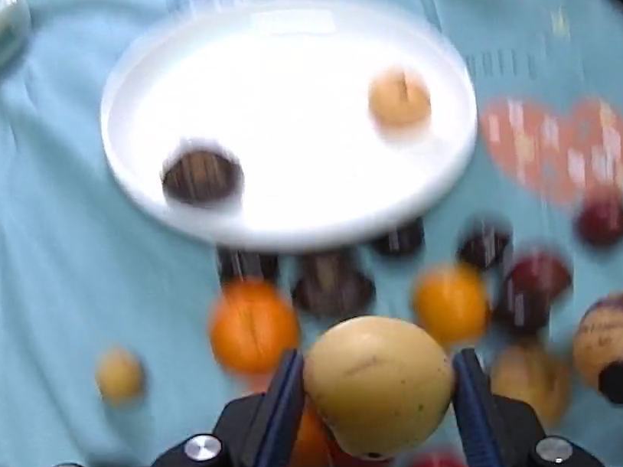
**Question:** How wide is the smooth yellow-brown fruit at (x=378, y=377) where the fingers would close on it? Write numbers in words.
**Answer:** three centimetres

**Question:** how far away is the smooth yellow-brown fruit at (x=378, y=377) from the camera in this shot
Write numbers in words.
**Answer:** ten centimetres

**Question:** Can you estimate how far the white plate at (x=268, y=77) is from the smooth yellow-brown fruit at (x=378, y=377)? Write numbers in words.
**Answer:** twenty-nine centimetres

